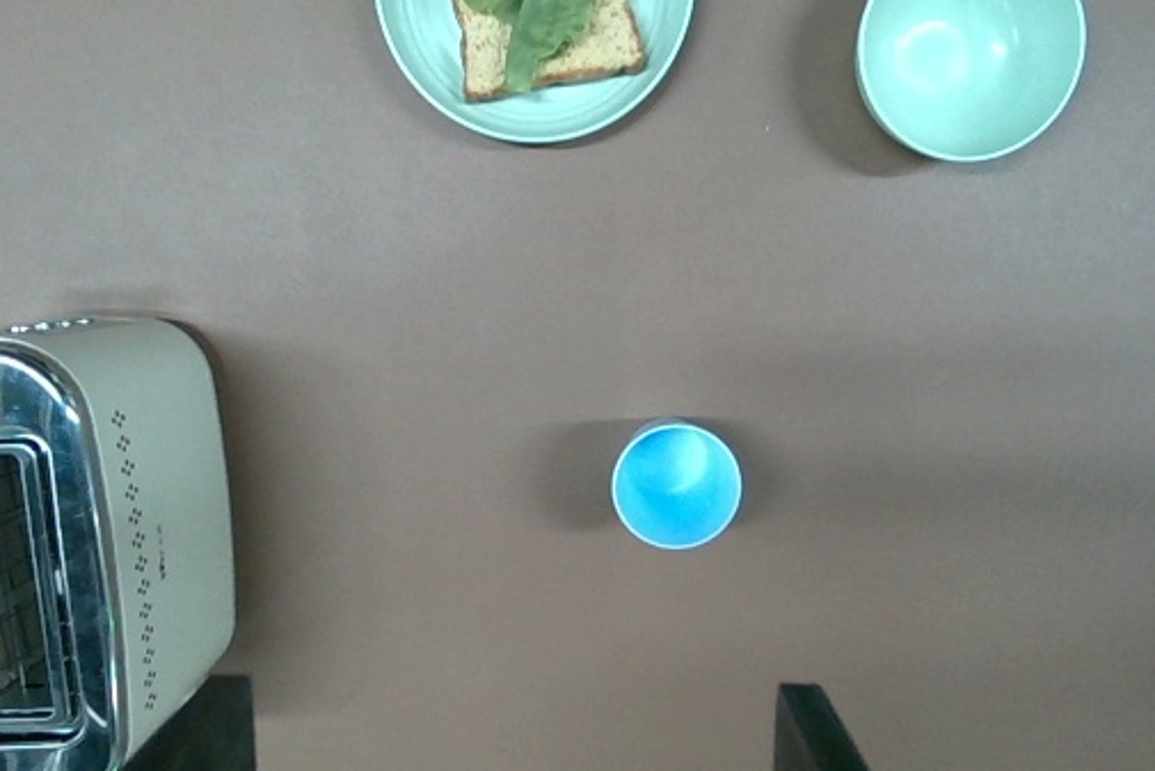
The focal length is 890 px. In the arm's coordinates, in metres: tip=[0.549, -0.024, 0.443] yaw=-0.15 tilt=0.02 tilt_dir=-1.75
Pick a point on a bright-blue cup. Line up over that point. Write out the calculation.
Bright-blue cup: pixel (680, 479)
Where the gripper would land: (558, 414)
Error right in the picture ≈ 0.083 m
Error up in the picture ≈ -0.044 m
Picture right, in the arm's axes = (cos(yaw), sin(yaw)) = (cos(-0.15), sin(-0.15)) = (0.989, -0.149)
Picture up, in the arm's axes = (-sin(yaw), cos(yaw)) = (0.149, 0.989)
Move = error right * picture right + error up * picture up = 0.083 * (0.989, -0.149) + (-0.044) * (0.149, 0.989) = (0.076, -0.056) m
New position = tip + move = (0.549, -0.024) + (0.076, -0.056) = (0.625, -0.080) m
Length of the move = sqrt(0.076^2 + (-0.056)^2) = 0.094 m
Lined up to begin with (within 0.02 m)? 0.094 >= 0.02, so no
